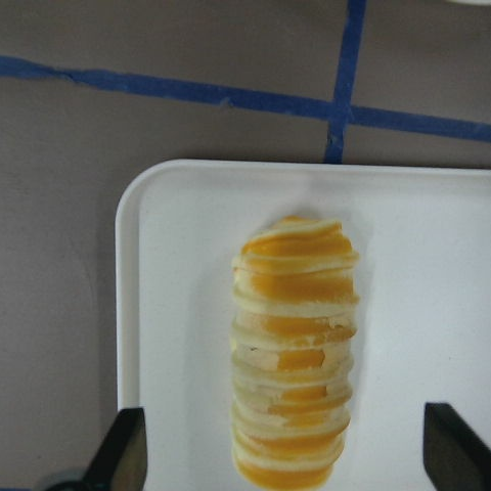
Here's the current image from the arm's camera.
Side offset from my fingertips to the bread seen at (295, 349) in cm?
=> right: 1.1 cm
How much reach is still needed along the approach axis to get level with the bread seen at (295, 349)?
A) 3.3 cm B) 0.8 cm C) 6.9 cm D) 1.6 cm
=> C) 6.9 cm
